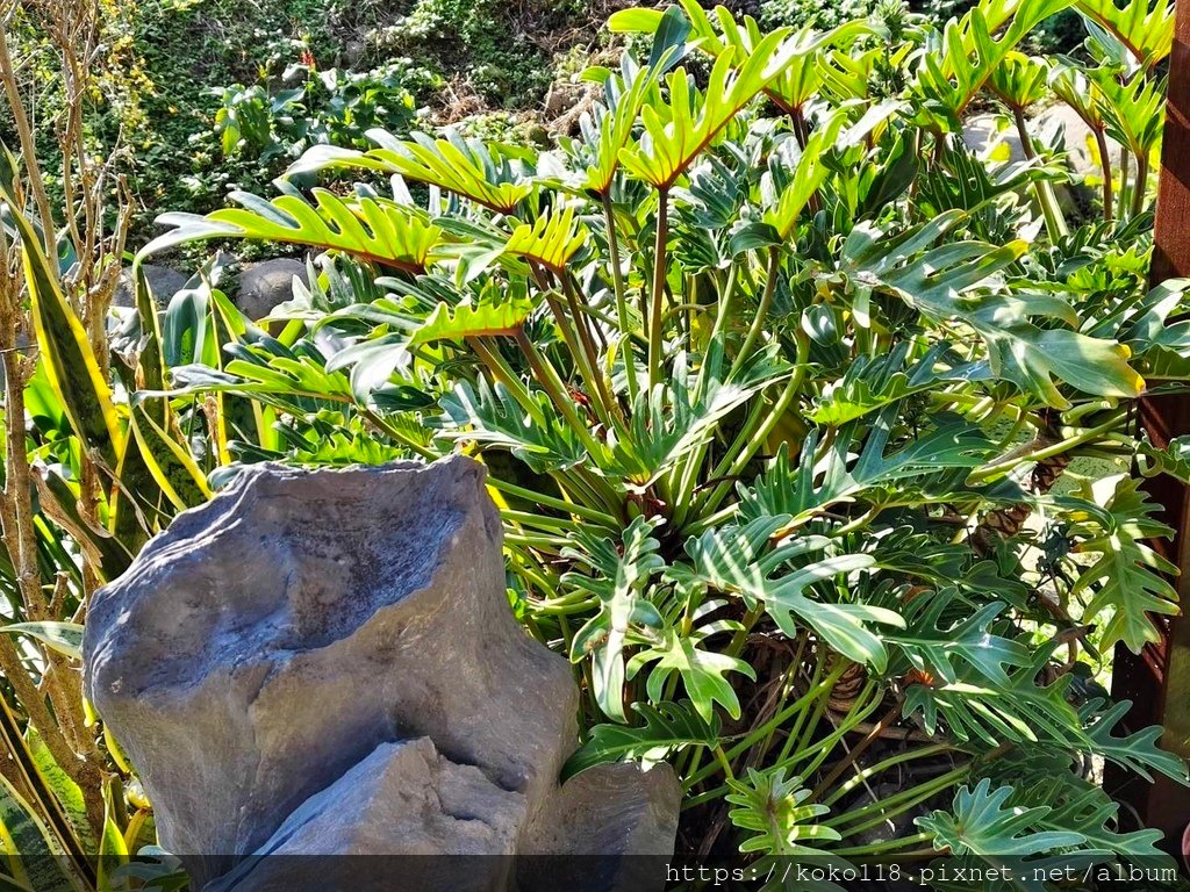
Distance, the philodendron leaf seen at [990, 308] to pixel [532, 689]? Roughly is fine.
~0.7 m
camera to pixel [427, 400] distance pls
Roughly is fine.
~2.2 m
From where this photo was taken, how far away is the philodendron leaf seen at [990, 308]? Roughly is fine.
~2.0 m
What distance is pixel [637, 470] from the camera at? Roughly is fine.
~2.1 m
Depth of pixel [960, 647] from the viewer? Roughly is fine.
~2.0 m
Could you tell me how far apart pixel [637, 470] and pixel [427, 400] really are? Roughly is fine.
~0.3 m
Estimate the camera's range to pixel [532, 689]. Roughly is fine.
~2.0 m
